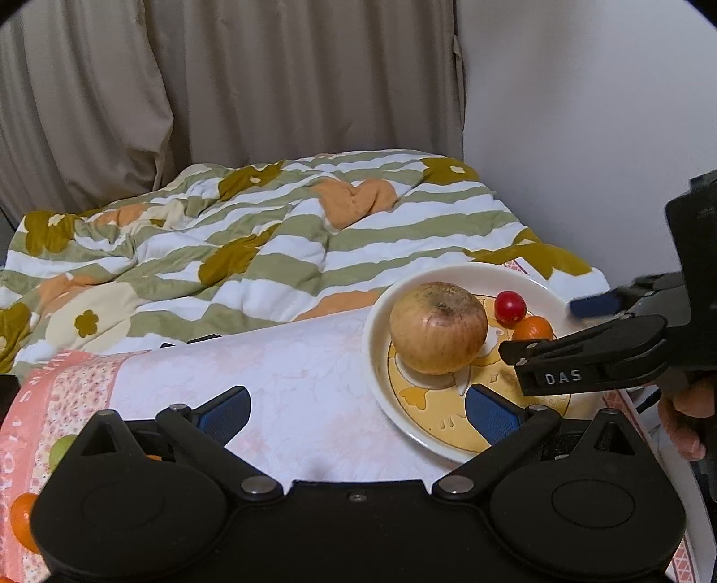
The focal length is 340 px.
From the viewpoint of this shot, is the point at (x=366, y=28) under 1.5 metres away? Answer: Yes
Tell me the distance from the camera to the point at (x=313, y=435). Measure in m. Answer: 0.234
How distant is the point at (x=576, y=190) from the point at (x=316, y=83) in m? Answer: 0.948
Need depth of the point at (x=467, y=473) from the camera. Measure in m. Answer: 0.066
From where this photo was taken, how far away is the point at (x=576, y=190) in m? Answer: 0.679
What is the distance between the camera and the point at (x=317, y=83) in m? Answer: 1.019
How far do you reckon the point at (x=366, y=28) is from the point at (x=317, y=83) in m? Answer: 0.291
So how far away from us is the point at (x=412, y=89) in this picture in m? Answer: 1.103
